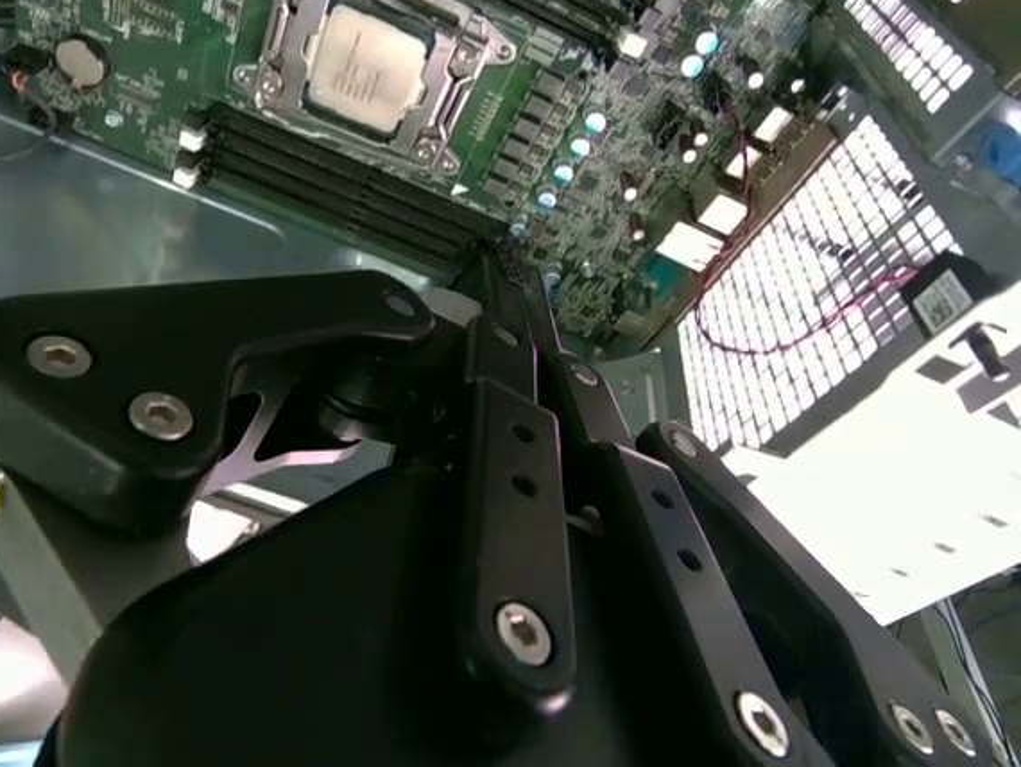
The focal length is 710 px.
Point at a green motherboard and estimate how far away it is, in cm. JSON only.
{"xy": [466, 68], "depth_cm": 28.3}
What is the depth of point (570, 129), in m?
0.298
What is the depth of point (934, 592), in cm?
52.7
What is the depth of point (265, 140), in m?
0.318
